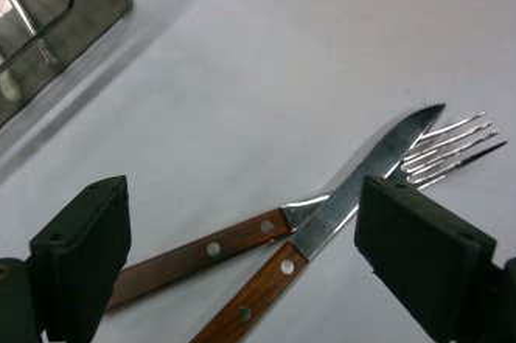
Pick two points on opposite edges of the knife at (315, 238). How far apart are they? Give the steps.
Real size: about 1.3 cm
Opposite edges: (302, 226), (323, 245)
Size in the image = sqrt((323 - 302)^2 + (245 - 226)^2) = 28 px
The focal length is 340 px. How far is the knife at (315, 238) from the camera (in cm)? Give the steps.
Depth = focal length * real size / size in the image = 340 * 1.3 / 28 = 15.8 cm
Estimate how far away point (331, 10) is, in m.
0.20
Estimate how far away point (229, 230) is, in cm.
16.0
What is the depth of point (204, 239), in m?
0.16
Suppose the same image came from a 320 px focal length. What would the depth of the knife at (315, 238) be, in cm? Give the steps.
Depth = focal length * real size / size in the image = 320 * 1.3 / 28 = 14.9 cm
